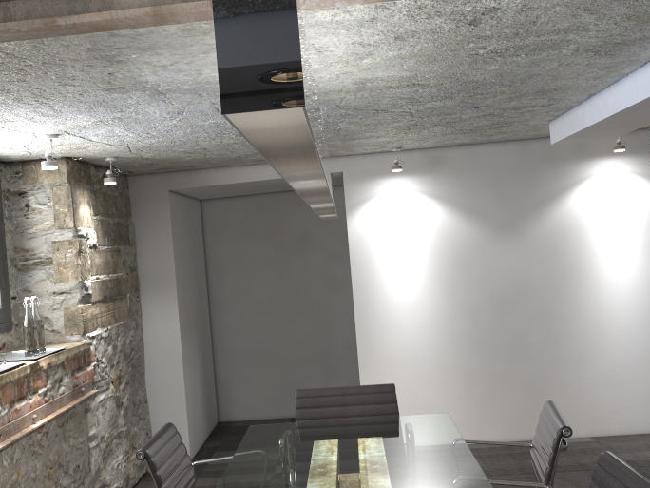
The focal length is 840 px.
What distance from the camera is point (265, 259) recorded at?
24.7ft

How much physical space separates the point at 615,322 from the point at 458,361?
1132 millimetres

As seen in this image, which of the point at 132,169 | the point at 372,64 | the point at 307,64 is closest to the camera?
the point at 307,64

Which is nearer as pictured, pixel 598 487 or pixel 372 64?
pixel 598 487

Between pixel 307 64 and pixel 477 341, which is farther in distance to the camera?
pixel 477 341

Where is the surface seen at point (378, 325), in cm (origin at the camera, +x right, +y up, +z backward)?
(39, -59, -614)

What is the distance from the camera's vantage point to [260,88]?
0.72 meters

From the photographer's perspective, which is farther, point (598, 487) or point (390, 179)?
point (390, 179)

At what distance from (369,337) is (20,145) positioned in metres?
2.93

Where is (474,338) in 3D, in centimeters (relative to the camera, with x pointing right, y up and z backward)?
(107, -68, -613)

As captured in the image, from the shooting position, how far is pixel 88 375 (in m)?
4.78

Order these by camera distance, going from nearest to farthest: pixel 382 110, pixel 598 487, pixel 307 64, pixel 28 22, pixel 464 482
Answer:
1. pixel 307 64
2. pixel 28 22
3. pixel 598 487
4. pixel 464 482
5. pixel 382 110

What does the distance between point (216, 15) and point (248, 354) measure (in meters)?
6.94

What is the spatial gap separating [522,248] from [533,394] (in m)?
1.04

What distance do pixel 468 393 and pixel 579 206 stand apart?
1.54m

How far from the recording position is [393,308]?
6.14 m

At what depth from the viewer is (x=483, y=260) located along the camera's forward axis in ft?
20.1

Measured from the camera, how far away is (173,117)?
3823 mm

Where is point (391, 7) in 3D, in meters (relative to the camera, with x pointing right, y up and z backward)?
(0.18, 0.65, -2.35)

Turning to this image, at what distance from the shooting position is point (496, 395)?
6.12 m

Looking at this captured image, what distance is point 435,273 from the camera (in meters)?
6.14

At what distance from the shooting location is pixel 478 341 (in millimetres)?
6129

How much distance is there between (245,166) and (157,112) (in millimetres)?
2509
